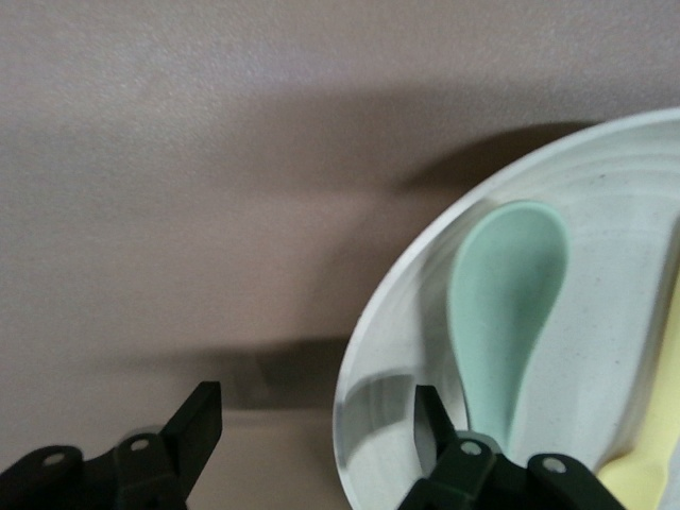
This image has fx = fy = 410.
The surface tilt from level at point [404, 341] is 15 degrees.
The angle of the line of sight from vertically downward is 18 degrees.
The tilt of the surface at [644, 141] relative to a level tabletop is 19 degrees.
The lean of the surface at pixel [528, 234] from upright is 84 degrees.
